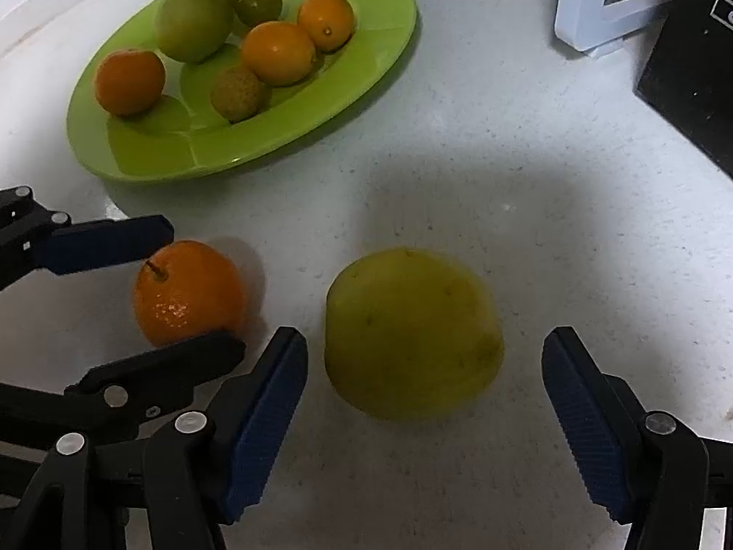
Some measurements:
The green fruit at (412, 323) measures 4.4 centimetres across.
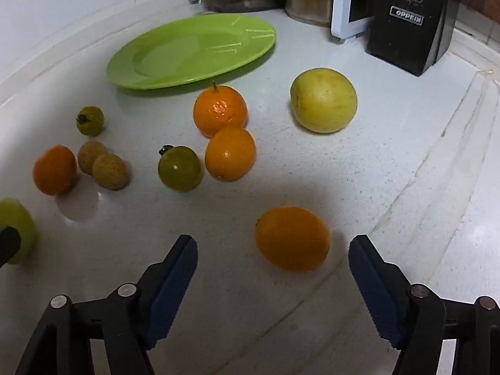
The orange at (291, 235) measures 3.6 centimetres across.
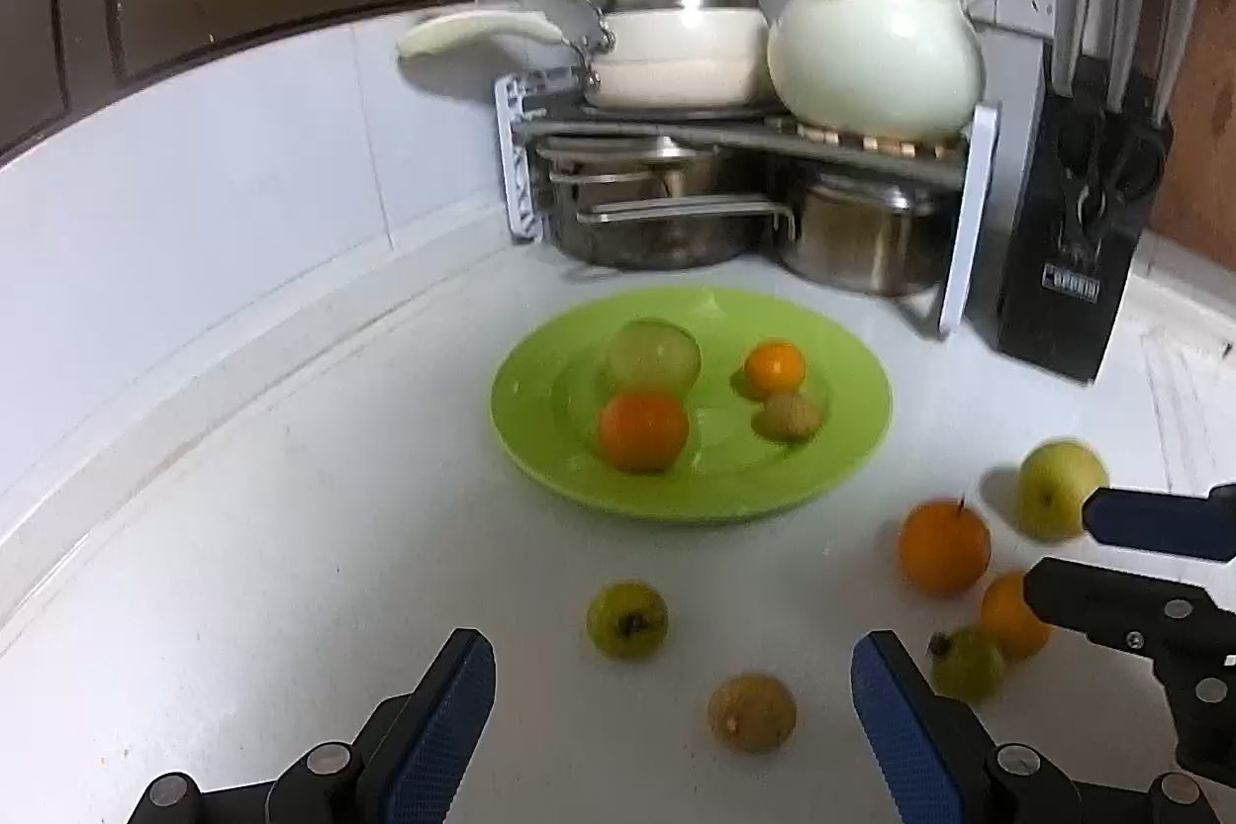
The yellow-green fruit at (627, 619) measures 2.9 centimetres across.
